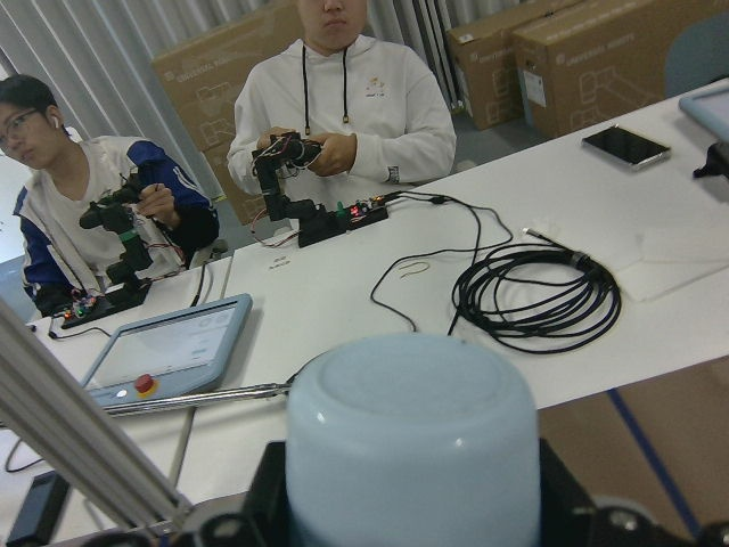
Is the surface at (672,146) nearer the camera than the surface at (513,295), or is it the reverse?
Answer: The surface at (513,295)
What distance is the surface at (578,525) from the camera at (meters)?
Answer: 0.113 metres
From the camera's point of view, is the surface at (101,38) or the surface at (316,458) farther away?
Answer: The surface at (101,38)
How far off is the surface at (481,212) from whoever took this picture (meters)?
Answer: 0.984 metres
